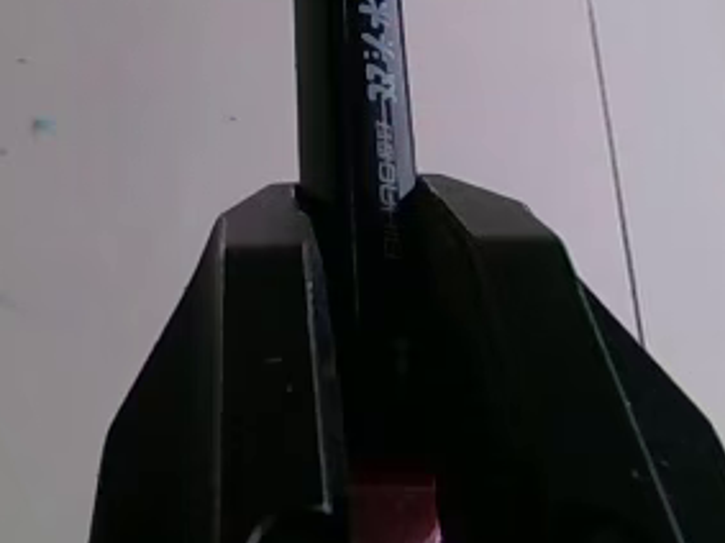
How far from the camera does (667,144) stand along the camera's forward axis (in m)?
0.33

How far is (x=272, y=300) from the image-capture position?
0.07 meters

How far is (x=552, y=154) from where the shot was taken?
29.1cm

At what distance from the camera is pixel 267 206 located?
9.1cm

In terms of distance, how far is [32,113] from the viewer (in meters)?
0.19

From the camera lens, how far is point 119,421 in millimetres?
67

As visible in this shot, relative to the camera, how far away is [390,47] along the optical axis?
0.316ft

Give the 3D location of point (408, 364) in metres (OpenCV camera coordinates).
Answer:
(0.004, 0.008, 0.086)

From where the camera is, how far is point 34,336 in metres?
0.18

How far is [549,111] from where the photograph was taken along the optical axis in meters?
0.29

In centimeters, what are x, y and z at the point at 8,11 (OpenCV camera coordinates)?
(-6.8, -5.0, 18.6)
